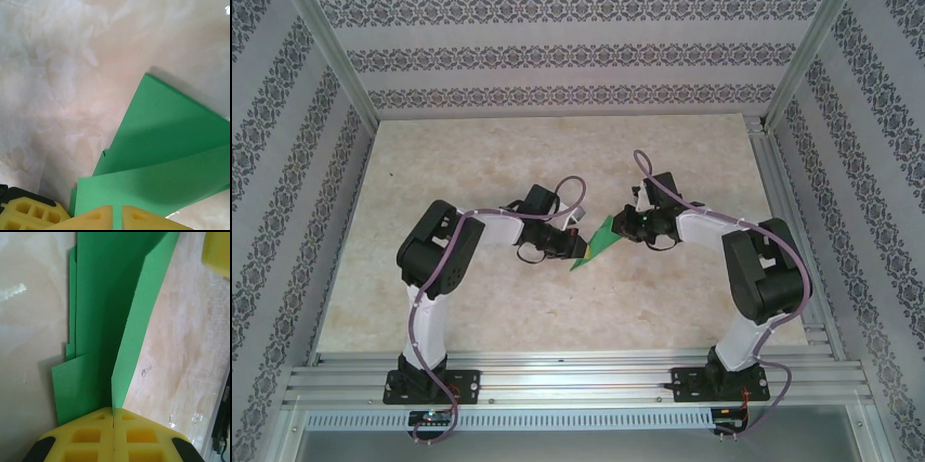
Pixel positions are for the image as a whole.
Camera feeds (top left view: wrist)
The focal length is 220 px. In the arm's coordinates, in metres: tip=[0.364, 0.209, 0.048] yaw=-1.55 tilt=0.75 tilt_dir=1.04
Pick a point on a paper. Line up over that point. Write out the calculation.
Paper: at (182, 148)
Spot straight below the gripper: (158, 191)
Offset right in the picture ≈ 0.014 m
Offset up in the picture ≈ 0.026 m
Picture right, in the arm's axes = (cos(yaw), sin(yaw)) = (cos(-1.55), sin(-1.55)) = (0.021, -1.000)
Picture up, in the arm's axes = (-sin(yaw), cos(yaw)) = (1.000, 0.021)
Move = offset right · picture right + offset up · picture up = 0.014 · (0.021, -1.000) + 0.026 · (1.000, 0.021) = (0.026, -0.013) m
Target = tip + move = (0.364, 0.209) + (0.026, -0.013) = (0.390, 0.196) m
Distance to move = √(0.026² + (-0.013)²) = 0.029 m
Lined up before the move (within 0.02 m)? 0.029 ≥ 0.02, so no
